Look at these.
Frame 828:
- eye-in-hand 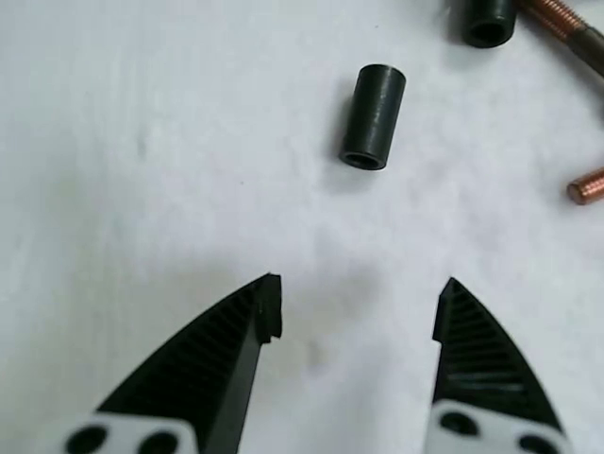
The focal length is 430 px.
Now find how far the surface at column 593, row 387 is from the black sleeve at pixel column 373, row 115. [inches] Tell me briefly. Just about 4.5 inches.
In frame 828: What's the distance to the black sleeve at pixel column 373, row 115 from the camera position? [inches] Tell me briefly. It's roughly 6.1 inches from the lens.
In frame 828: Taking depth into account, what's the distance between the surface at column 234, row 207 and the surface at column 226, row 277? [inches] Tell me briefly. I'd say 1.1 inches.
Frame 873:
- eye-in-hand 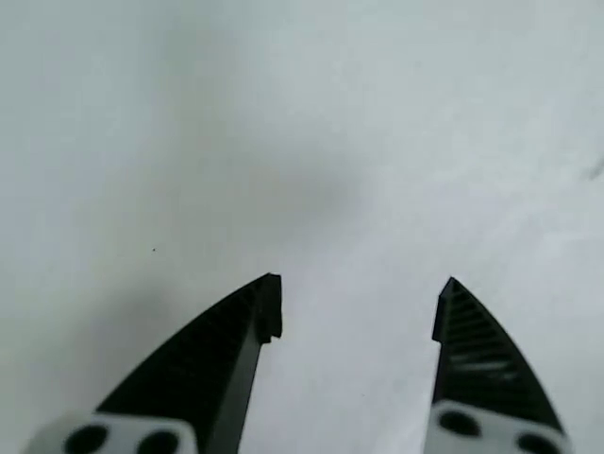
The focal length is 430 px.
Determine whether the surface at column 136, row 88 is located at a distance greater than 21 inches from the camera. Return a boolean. false
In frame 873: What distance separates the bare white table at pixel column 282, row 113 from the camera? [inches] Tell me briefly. It's 8.2 inches away.
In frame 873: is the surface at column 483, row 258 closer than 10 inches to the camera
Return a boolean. true
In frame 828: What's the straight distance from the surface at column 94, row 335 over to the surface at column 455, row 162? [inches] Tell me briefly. Looks like 5.9 inches.
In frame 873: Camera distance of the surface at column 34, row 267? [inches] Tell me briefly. I'd say 7.9 inches.
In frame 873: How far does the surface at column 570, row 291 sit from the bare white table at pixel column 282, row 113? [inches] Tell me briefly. It's about 5.9 inches.
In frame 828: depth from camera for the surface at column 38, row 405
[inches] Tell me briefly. Depth: 6.2 inches.
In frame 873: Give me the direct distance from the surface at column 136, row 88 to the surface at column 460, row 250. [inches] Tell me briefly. Around 6.9 inches.
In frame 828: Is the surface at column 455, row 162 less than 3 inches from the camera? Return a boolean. false
